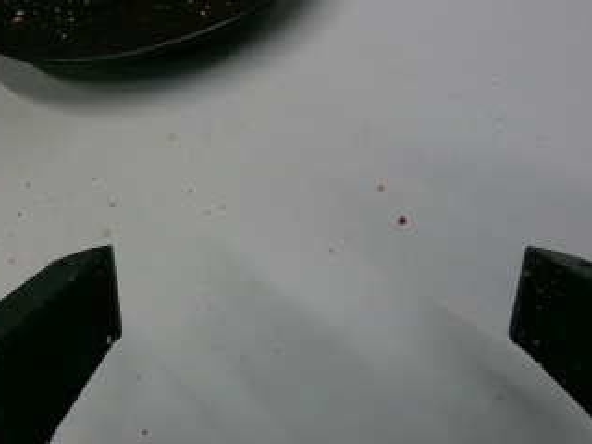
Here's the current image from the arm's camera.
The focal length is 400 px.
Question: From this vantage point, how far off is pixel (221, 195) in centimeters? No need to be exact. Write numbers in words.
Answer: fifteen centimetres

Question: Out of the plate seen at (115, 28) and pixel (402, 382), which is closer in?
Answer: pixel (402, 382)

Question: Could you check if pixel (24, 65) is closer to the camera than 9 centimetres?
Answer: no

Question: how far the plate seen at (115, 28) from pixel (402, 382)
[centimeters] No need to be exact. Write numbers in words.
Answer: twenty-one centimetres

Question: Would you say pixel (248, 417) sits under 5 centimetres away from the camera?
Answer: no

